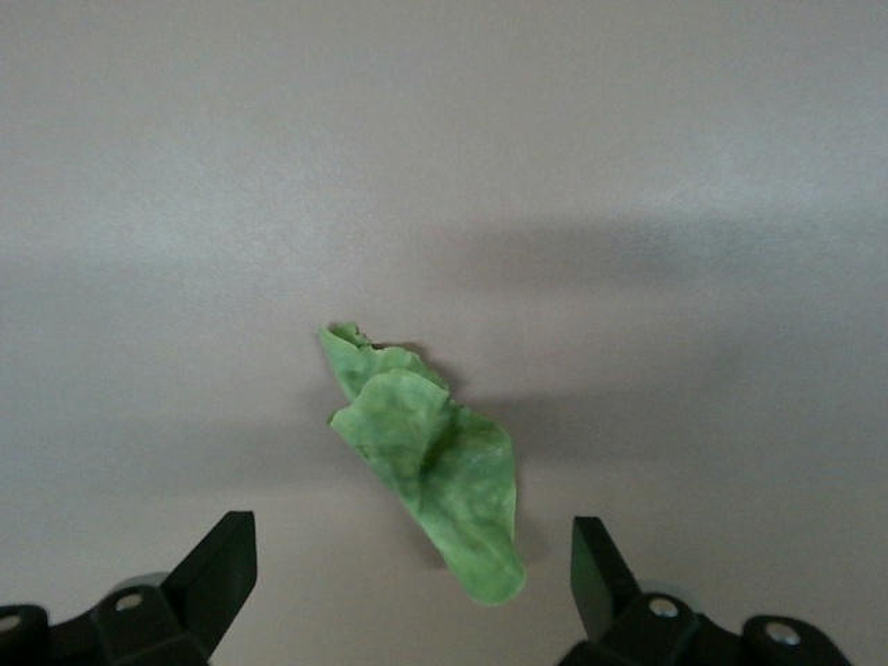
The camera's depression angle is 81°.
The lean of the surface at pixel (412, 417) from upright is 66°.
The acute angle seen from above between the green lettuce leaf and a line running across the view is 53°.
